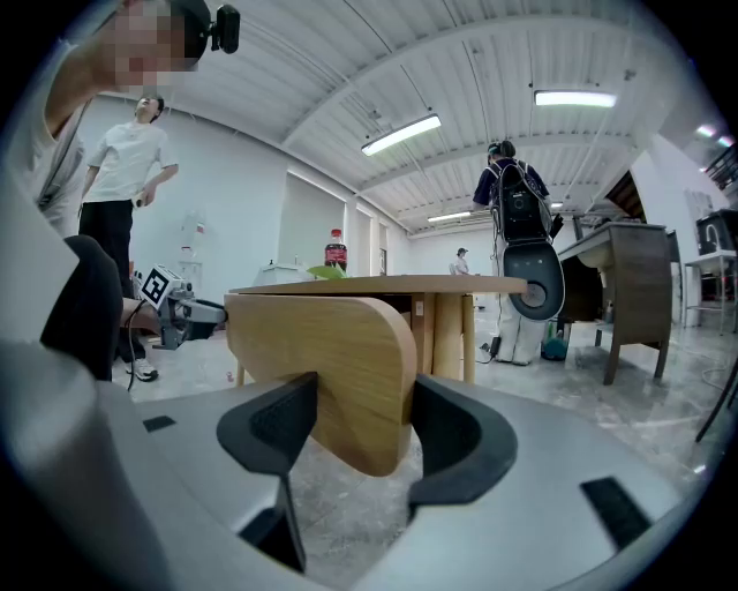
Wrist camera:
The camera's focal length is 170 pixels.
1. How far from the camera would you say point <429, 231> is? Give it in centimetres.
Approximately 552.7 centimetres.
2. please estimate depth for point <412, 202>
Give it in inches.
It's about 173.2 inches away.
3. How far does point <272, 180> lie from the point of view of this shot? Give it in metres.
Somewhere near 2.237 metres.
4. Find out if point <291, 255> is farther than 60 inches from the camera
yep
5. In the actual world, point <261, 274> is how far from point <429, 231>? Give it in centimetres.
Somewhere around 521.5 centimetres.
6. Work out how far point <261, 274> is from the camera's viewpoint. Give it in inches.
About 83.9 inches.
